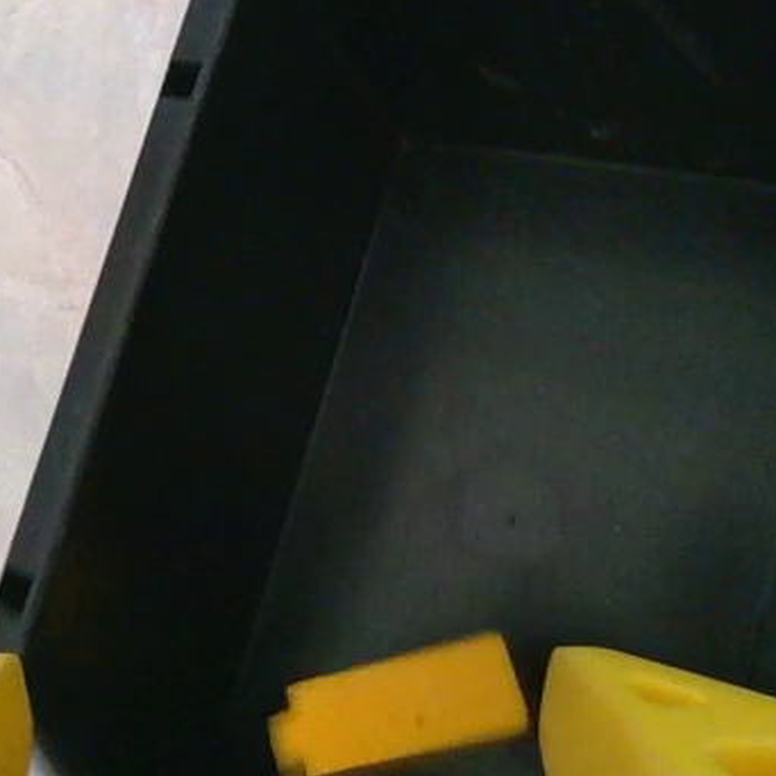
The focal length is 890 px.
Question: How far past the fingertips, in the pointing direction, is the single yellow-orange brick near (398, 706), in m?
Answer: Moving straight along its axis, the tool tip reaches the level of the single yellow-orange brick near (398, 706) after 0.043 m.

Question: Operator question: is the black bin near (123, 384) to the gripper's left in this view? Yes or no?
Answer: Yes.

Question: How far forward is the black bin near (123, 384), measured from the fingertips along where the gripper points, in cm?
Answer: The fingertips would draw level with the black bin near (123, 384) after a forward move of 6.8 cm.

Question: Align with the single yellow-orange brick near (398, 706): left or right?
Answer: The single yellow-orange brick near (398, 706) is positioned to the gripper's right.

